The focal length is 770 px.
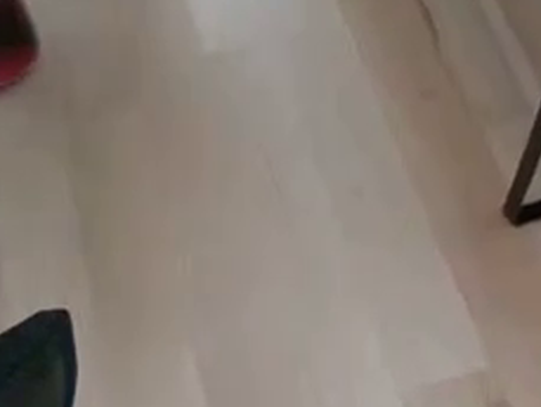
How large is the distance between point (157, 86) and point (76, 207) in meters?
0.095

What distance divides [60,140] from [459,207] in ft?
0.787

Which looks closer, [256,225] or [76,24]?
[256,225]

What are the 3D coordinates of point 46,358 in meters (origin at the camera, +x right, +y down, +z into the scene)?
(-0.027, 0.018, 0.090)

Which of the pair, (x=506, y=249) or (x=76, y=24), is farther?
(x=76, y=24)

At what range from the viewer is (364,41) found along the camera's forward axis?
0.489m

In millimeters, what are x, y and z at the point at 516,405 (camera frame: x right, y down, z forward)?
(118, 97, 369)

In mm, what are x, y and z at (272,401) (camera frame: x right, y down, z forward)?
(1, 98, 379)

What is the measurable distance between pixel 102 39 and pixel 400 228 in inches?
9.26

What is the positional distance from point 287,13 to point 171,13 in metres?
0.077

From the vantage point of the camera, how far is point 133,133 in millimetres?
467

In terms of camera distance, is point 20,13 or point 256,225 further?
point 20,13

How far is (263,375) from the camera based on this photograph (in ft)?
1.266

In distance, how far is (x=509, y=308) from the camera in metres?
0.393

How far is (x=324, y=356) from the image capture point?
0.388 metres

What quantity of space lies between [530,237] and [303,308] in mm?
127

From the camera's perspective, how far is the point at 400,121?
0.457 meters

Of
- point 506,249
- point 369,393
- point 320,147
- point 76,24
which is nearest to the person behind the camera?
point 369,393

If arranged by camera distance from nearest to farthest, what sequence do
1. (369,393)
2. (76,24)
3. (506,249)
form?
1. (369,393)
2. (506,249)
3. (76,24)

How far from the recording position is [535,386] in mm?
373

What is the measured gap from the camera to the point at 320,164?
0.446 meters

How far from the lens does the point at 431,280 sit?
15.94 inches

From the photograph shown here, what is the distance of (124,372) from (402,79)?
0.781 ft
